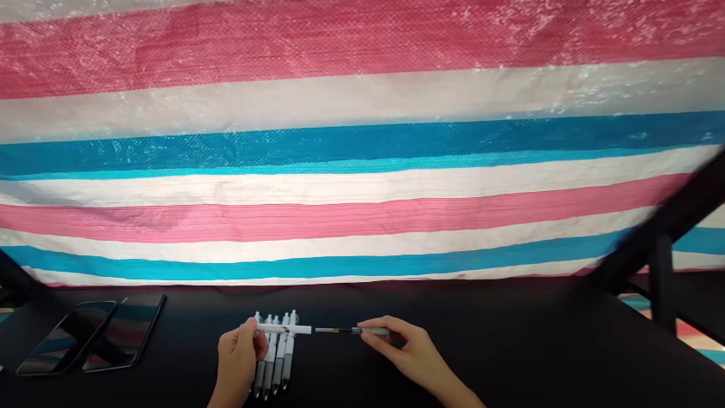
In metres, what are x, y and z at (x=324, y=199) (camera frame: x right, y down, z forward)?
(-0.050, -0.008, 0.348)

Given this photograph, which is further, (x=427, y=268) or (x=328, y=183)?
(x=427, y=268)

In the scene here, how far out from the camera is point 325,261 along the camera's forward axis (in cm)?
43.9

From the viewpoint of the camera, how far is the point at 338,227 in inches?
14.85

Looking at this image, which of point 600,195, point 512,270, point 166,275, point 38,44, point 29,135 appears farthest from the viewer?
point 512,270

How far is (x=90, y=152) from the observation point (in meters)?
0.257

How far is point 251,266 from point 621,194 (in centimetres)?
57.4

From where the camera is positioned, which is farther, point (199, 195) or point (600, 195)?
point (600, 195)

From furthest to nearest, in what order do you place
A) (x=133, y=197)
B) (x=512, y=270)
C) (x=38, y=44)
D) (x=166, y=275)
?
(x=512, y=270), (x=166, y=275), (x=133, y=197), (x=38, y=44)

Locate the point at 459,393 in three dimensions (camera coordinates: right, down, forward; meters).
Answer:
(0.103, 0.274, 0.308)

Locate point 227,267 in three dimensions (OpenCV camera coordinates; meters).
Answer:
(-0.227, 0.141, 0.412)

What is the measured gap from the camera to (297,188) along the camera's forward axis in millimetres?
335

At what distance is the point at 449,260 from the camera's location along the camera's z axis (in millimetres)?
488

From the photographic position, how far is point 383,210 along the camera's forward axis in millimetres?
376

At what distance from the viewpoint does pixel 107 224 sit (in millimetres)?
308

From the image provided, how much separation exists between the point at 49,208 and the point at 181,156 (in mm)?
237

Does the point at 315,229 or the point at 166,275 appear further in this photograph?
the point at 166,275

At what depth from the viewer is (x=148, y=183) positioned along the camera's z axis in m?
0.312

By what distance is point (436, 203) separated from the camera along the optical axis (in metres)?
0.389

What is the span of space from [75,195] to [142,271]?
19.4 centimetres

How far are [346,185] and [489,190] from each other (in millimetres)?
186

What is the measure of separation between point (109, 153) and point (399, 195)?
1.164 feet

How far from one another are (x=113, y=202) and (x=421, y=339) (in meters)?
0.479
